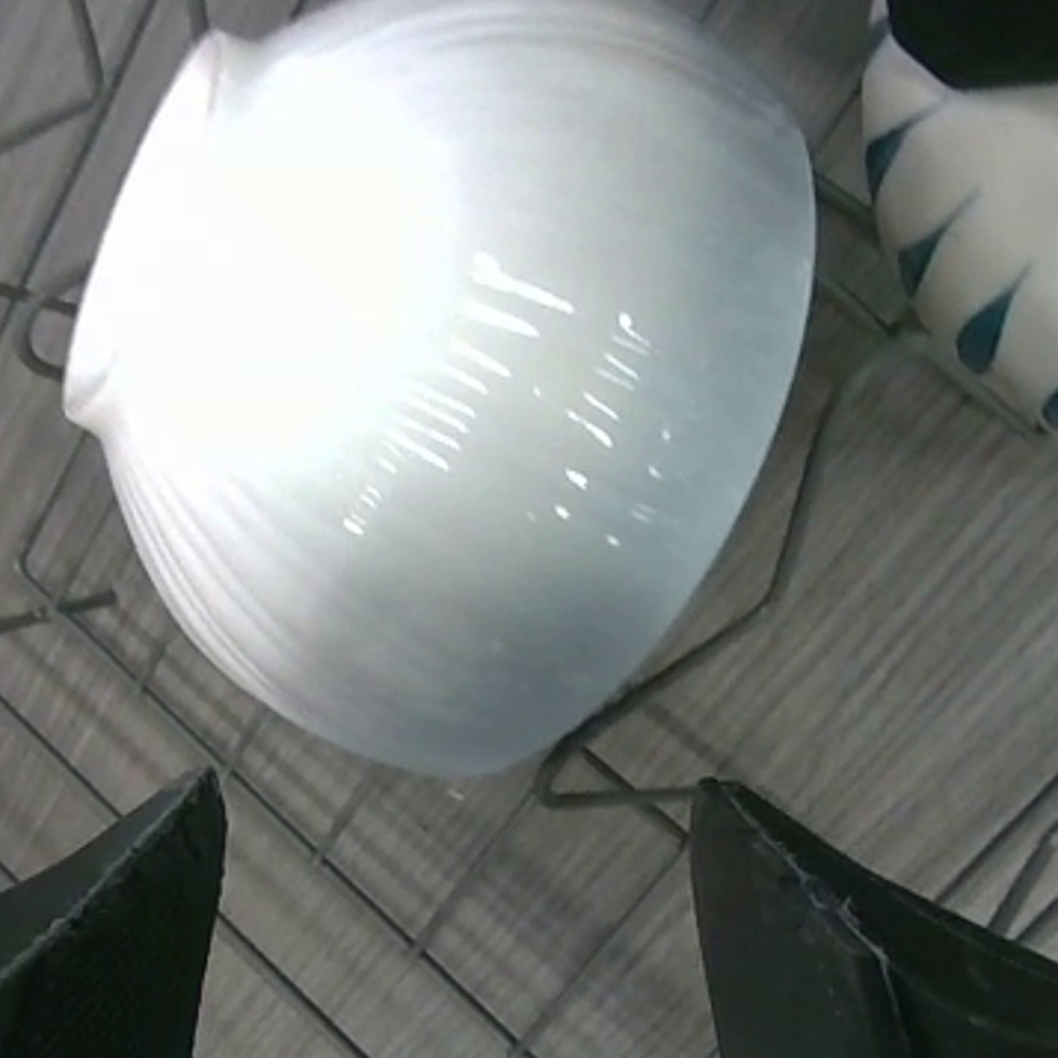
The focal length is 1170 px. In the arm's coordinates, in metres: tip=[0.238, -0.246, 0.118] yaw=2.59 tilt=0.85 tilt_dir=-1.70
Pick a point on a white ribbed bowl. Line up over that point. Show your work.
White ribbed bowl: pixel (443, 318)
Going straight down, the gripper lands at: (496, 777)
Gap right in the picture ≈ 0.004 m
Gap up in the picture ≈ 0.056 m
Picture right, in the arm's axes = (cos(yaw), sin(yaw)) = (cos(2.59), sin(2.59)) = (-0.852, 0.524)
Picture up, in the arm's axes = (-sin(yaw), cos(yaw)) = (-0.524, -0.852)
Move = gap right · picture right + gap up · picture up = 0.004 · (-0.852, 0.524) + 0.056 · (-0.524, -0.852) = (-0.033, -0.046) m
New position = tip + move = (0.238, -0.246) + (-0.033, -0.046) = (0.205, -0.292) m
Distance to move = √((-0.033)² + (-0.046)²) = 0.057 m
Already lined up (within 0.02 m)? 0.057 ≥ 0.02, so no
